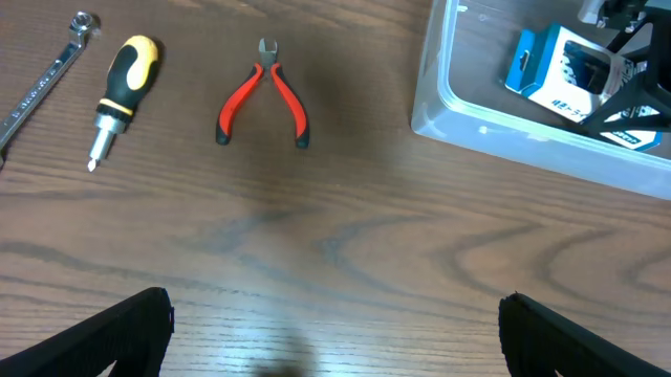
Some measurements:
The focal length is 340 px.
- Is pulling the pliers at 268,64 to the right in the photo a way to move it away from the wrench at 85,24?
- Yes
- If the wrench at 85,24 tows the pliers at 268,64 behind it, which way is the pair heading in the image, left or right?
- Left
